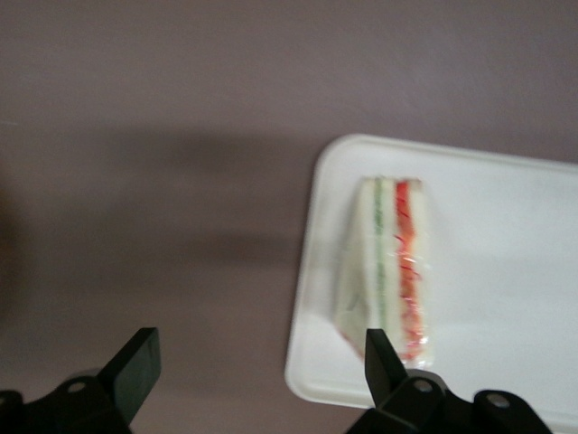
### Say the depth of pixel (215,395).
36.8 cm

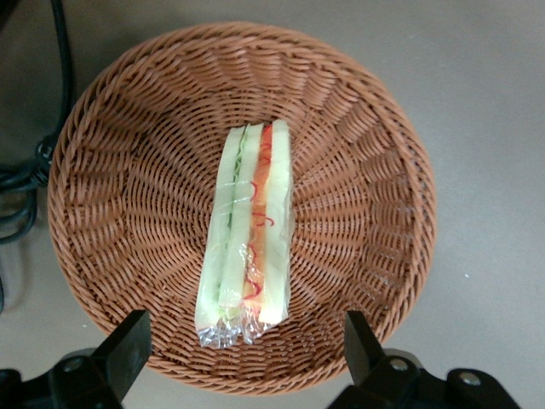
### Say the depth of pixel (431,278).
30.8 cm

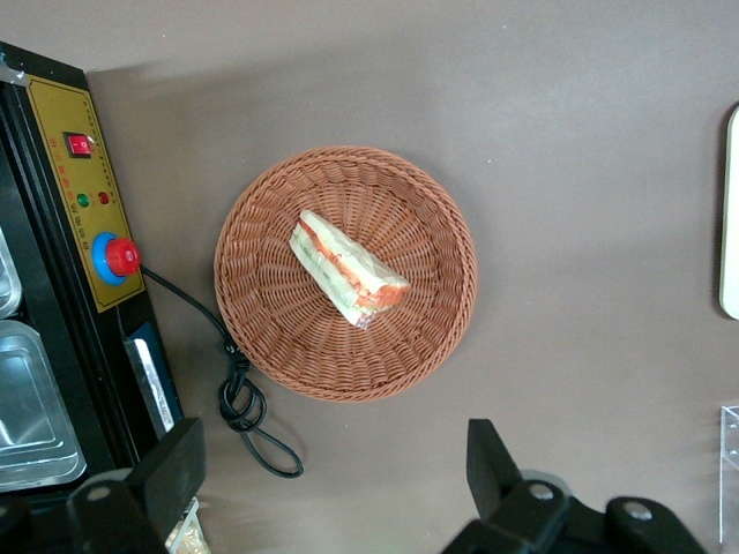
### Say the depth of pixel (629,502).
9.9 cm

